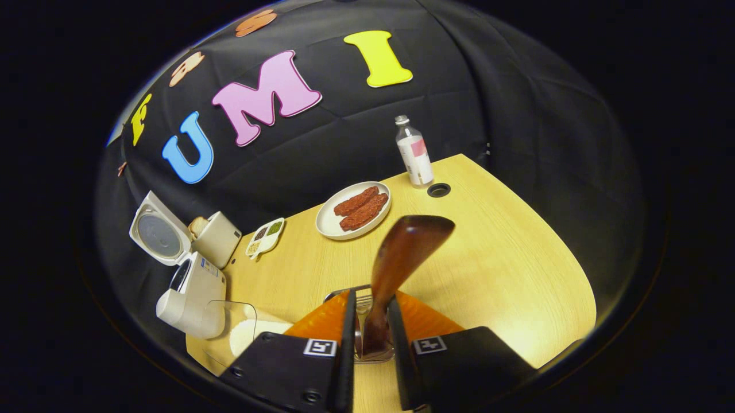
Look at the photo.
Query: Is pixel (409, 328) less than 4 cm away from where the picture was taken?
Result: nope
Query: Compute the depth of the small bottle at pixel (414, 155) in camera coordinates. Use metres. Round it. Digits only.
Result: 0.37
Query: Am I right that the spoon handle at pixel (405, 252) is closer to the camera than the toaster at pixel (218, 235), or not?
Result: yep
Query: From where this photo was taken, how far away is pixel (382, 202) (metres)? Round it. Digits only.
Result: 0.42
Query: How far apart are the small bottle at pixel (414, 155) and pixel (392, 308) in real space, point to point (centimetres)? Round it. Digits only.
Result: 35
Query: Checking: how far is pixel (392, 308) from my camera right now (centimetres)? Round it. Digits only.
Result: 11
